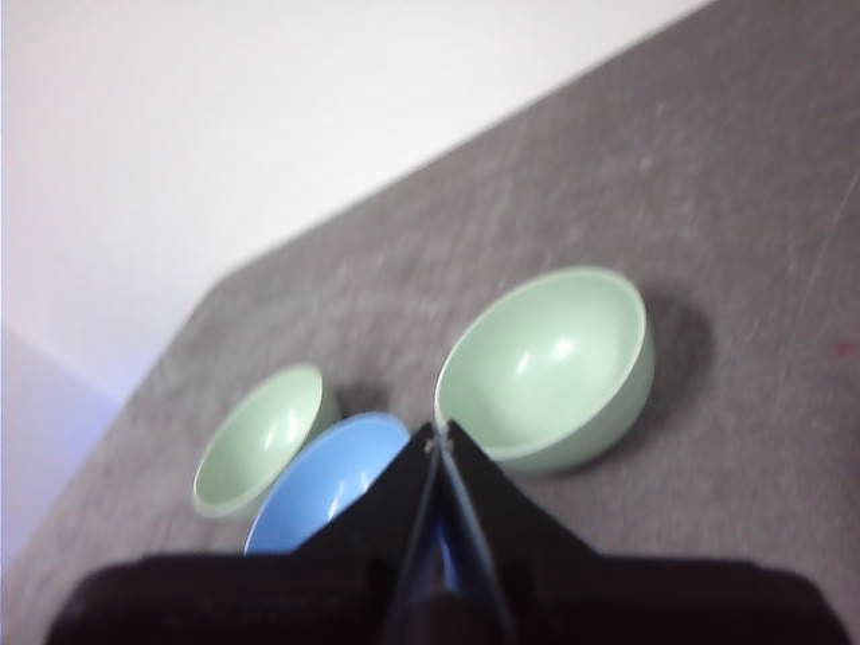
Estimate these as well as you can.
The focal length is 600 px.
> If the hand keeps moving straight where it points, how far until the fingertips are level with the green bowl at (547,376)?
0.251m.
> For the gripper to line up with the blue bowl at (341,462), what vertical move in the end effector's frame is needed?
Down: 0.176m.
> Tell me which way, left or right, the TCP should go for the green bowl at (547,376).
Right.
